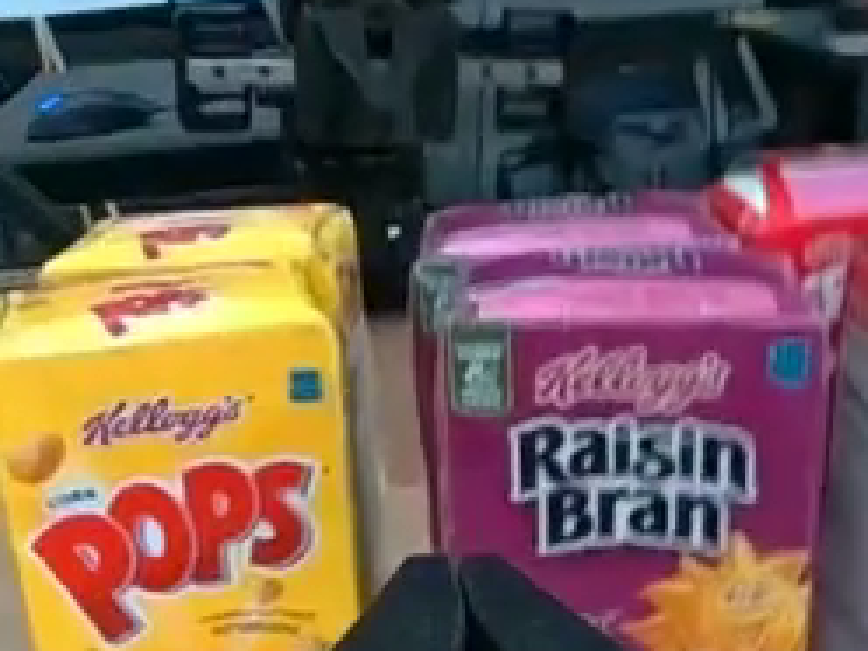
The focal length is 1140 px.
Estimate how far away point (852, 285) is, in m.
0.240
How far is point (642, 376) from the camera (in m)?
0.214
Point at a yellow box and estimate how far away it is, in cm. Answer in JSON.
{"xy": [162, 379], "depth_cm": 22.9}
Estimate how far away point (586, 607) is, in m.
0.235
